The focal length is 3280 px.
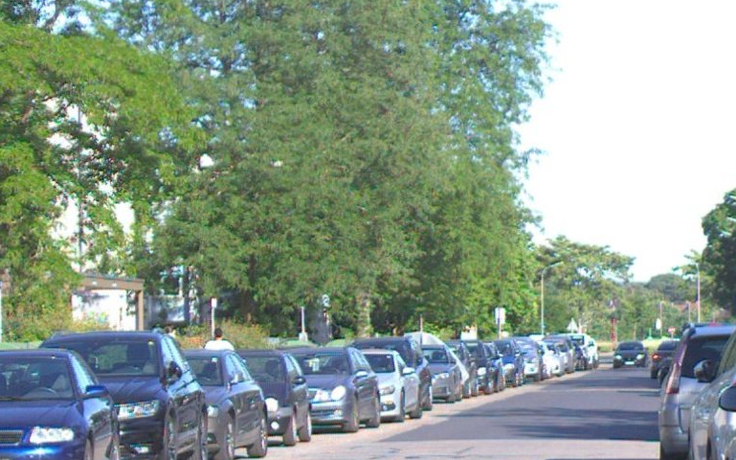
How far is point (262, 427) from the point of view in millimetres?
40079

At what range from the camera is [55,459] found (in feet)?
94.3

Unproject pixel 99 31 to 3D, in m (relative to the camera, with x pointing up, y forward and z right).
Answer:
(4.13, 68.83, -5.63)

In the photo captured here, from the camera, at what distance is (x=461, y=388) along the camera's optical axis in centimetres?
7030

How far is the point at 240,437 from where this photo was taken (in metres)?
39.4

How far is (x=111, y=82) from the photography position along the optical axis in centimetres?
6306

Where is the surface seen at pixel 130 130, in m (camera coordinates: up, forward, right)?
(2.06, 68.60, -4.97)

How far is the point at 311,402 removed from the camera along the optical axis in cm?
4770

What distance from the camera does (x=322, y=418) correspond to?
4789cm

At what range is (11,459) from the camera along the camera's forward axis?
93.4 ft

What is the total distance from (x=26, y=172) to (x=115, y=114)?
694cm

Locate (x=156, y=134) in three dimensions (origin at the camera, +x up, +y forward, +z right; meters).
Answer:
(1.95, 68.17, -4.38)

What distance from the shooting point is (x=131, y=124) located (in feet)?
206
